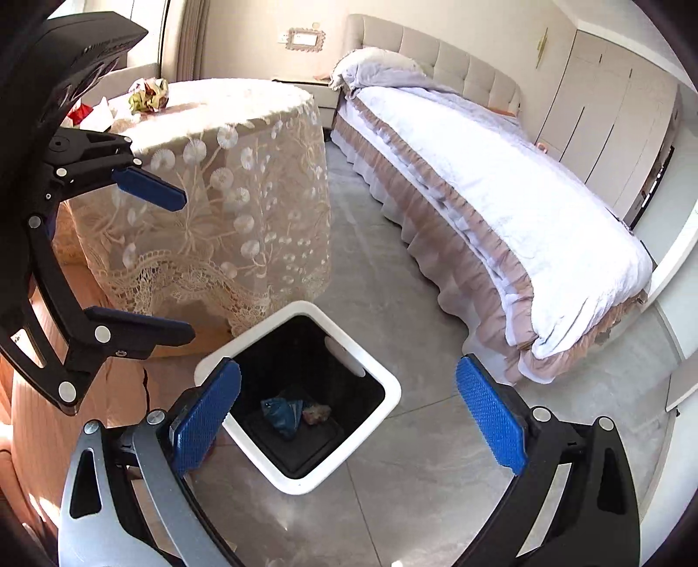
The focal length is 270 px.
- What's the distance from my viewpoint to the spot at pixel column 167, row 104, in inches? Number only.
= 10.5
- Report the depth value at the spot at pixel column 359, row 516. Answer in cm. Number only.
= 40.2
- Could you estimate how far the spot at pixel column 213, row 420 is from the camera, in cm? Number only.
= 7.7
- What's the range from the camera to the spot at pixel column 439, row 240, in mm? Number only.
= 786
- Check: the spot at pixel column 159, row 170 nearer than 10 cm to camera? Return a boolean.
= False
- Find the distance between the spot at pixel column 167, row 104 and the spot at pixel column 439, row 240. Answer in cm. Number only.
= 77.3
